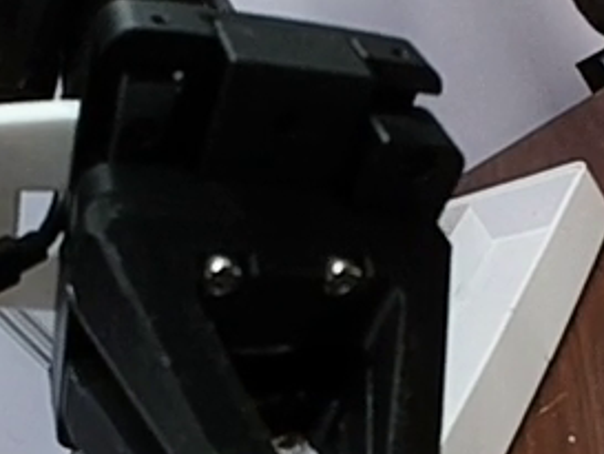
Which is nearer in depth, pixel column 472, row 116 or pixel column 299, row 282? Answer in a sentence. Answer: Of pixel column 472, row 116 and pixel column 299, row 282, the shallower in depth is pixel column 299, row 282.
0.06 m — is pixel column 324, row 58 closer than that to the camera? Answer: No
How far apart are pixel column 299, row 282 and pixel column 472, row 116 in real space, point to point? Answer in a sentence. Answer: Pixel column 472, row 116 lies at a distance from pixel column 299, row 282 of about 0.628 m.
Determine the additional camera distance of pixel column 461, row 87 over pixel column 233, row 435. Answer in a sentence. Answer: From the camera, pixel column 461, row 87 is more distant than pixel column 233, row 435 by 0.604 m.
